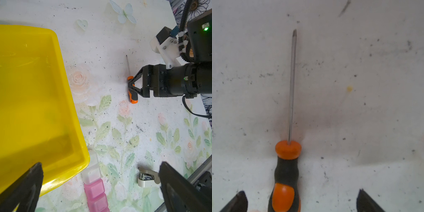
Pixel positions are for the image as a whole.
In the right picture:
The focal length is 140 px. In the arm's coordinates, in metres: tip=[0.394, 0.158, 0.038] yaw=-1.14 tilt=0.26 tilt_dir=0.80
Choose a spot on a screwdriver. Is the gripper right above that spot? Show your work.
Screwdriver: pixel (285, 181)
Where the gripper would land: (303, 172)
Gap right in the picture ≈ -0.013 m
Gap up in the picture ≈ 0.003 m
Picture right, in the arm's axes = (cos(yaw), sin(yaw)) = (cos(-1.14), sin(-1.14)) = (0.418, -0.909)
Picture up, in the arm's axes = (-sin(yaw), cos(yaw)) = (0.909, 0.418)
Move = gap right × picture right + gap up × picture up = -0.013 × (0.418, -0.909) + 0.003 × (0.909, 0.418) = (-0.003, 0.013) m
Target = tip + move = (0.394, 0.158) + (-0.003, 0.013) = (0.391, 0.171) m
Length of the move = √((-0.003)² + 0.013²) = 0.013 m
Lined up (within 0.02 m)? 0.013 < 0.02, so yes
